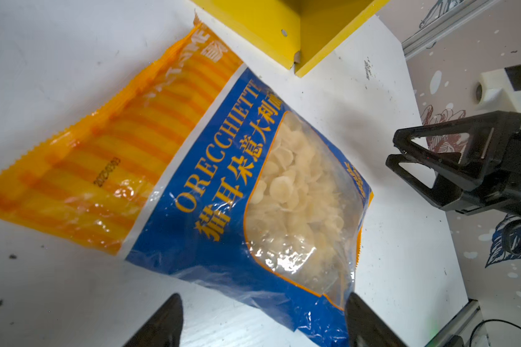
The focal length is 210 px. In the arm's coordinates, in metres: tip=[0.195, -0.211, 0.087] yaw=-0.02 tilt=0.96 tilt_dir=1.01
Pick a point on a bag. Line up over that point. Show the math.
Bag: at (194, 181)
Where the gripper would land: (196, 285)
Gap right in the picture ≈ -0.024 m
Gap up in the picture ≈ 0.059 m
Picture right, in the arm's axes = (cos(yaw), sin(yaw)) = (cos(-0.02), sin(-0.02)) = (1.000, -0.020)
Picture up, in the arm's axes = (-sin(yaw), cos(yaw)) = (0.020, 1.000)
Move = gap right * picture right + gap up * picture up = -0.024 * (1.000, -0.020) + 0.059 * (0.020, 1.000) = (-0.023, 0.059) m
Goal = tip + move = (0.195, -0.211) + (-0.023, 0.059) = (0.172, -0.152) m
Distance to move = sqrt((-0.023)^2 + 0.059^2) = 0.063 m
Already lined up (within 0.02 m)? 0.063 >= 0.02, so no
